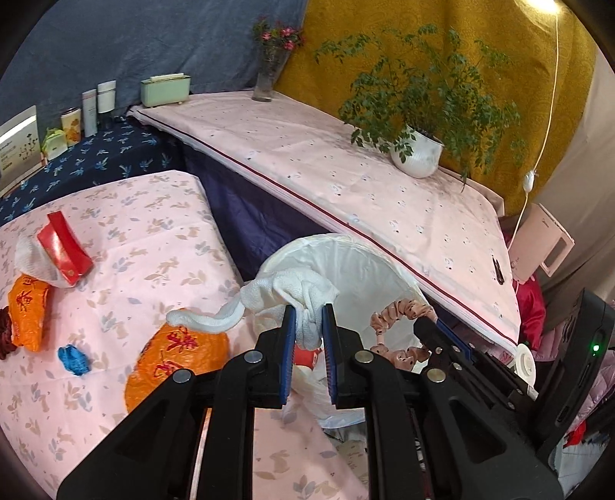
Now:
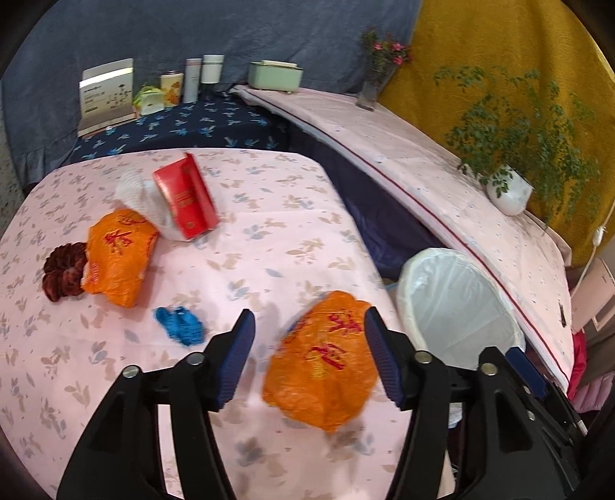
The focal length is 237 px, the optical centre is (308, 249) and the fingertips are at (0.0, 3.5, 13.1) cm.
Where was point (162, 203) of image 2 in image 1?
[49, 259]
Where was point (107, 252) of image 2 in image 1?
[18, 311]
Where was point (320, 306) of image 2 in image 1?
[164, 326]
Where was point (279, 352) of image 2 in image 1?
[134, 372]
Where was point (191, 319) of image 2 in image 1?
[77, 354]
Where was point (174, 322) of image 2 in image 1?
[66, 358]
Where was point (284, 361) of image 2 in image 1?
[138, 380]
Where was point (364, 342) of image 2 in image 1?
[199, 356]
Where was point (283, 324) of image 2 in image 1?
[142, 346]
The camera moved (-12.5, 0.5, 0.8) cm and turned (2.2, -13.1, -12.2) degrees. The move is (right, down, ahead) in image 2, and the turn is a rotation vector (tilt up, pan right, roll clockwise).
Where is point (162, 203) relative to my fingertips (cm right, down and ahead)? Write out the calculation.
In image 1: (49, 259)
Lens distortion: too large to triangulate
Estimated depth ≈ 22.3 cm
Right of the camera ≈ -16.2 cm
Down from the camera ≈ -5.1 cm
From the fingertips = (right, down, depth) - fingertips = (-16.2, -5.1, 22.3) - (0.0, 3.5, 13.1) = (-16.2, -8.6, 9.2) cm
If I closed now, would that point be between the fingertips? no
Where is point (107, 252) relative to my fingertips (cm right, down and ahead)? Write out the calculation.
In image 1: (18, 311)
Lens distortion: too large to triangulate
Estimated depth ≈ 16.2 cm
Right of the camera ≈ -18.8 cm
Down from the camera ≈ 0.2 cm
From the fingertips = (right, down, depth) - fingertips = (-18.8, 0.2, 16.2) - (0.0, 3.5, 13.1) = (-18.8, -3.3, 3.1) cm
If I closed now, would that point be between the fingertips? no
